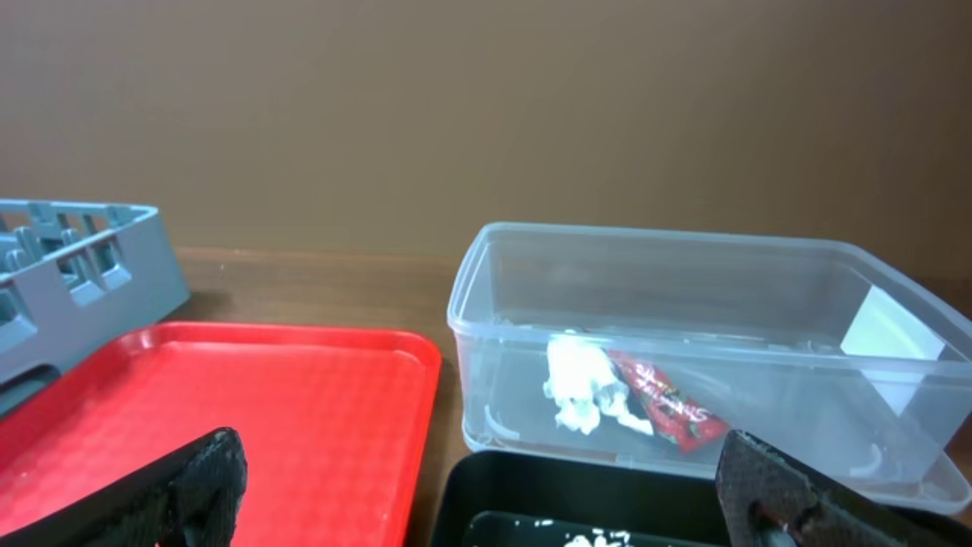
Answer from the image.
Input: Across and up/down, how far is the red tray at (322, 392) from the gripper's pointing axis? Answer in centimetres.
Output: left by 12.8 centimeters / down by 18.0 centimeters
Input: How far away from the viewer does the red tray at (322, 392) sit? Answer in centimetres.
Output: 39.3 centimeters
